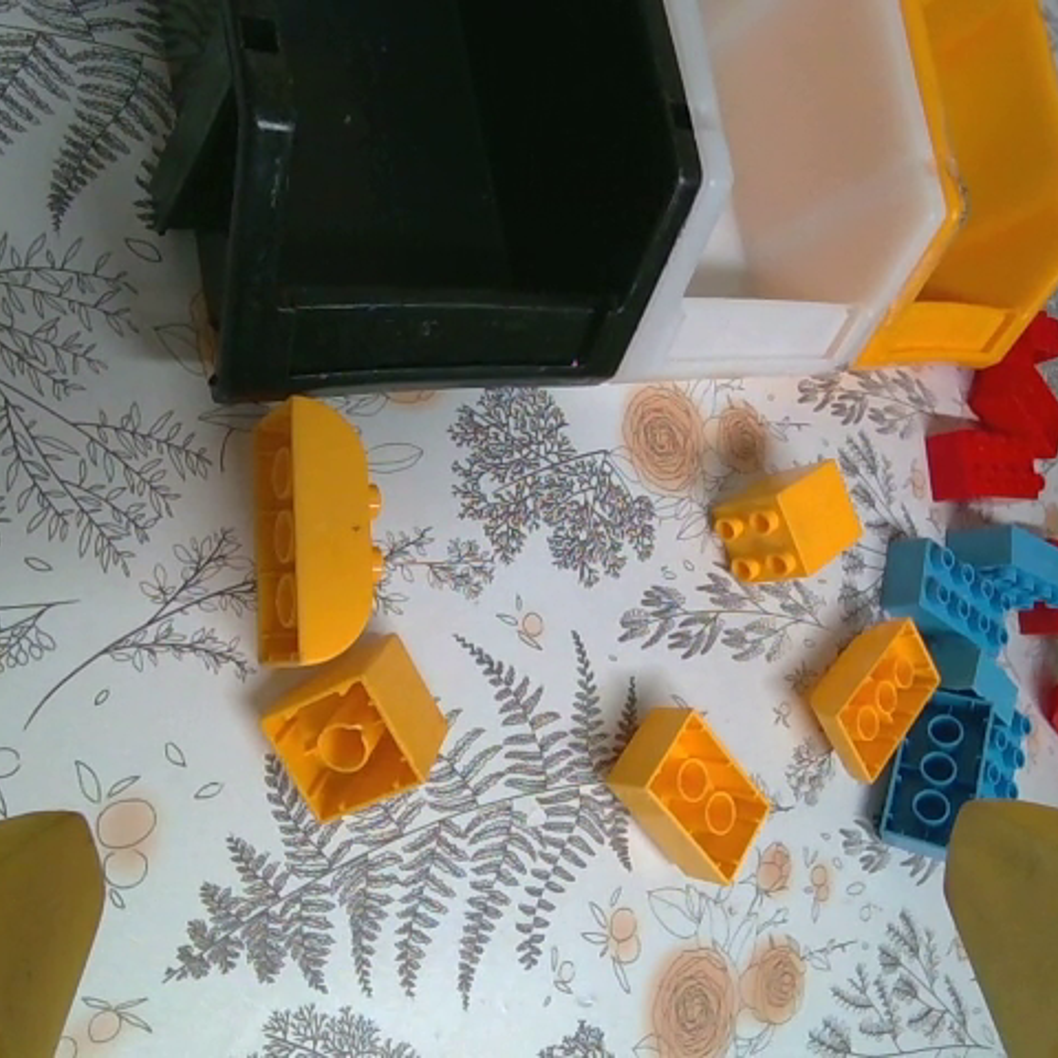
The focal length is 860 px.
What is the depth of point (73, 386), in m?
0.206
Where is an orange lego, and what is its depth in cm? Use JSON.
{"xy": [684, 787], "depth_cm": 27.5}
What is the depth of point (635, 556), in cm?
29.7
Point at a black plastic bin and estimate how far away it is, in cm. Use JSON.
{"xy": [435, 192], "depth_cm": 26.8}
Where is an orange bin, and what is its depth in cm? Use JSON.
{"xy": [992, 87], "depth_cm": 37.9}
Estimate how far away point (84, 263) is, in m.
0.211
